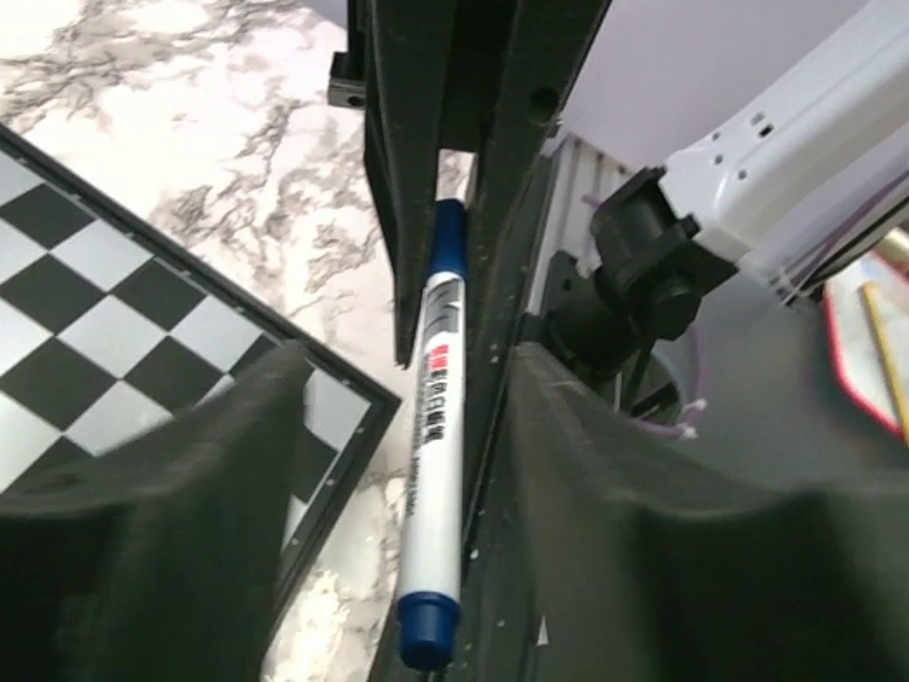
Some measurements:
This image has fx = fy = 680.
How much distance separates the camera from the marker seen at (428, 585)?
About 10 cm from the camera.
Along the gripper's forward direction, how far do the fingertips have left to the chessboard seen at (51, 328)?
About 10 cm.
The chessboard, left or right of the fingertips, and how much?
Roughly 18 cm left.
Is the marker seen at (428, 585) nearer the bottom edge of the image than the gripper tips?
Yes.
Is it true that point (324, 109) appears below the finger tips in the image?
No.
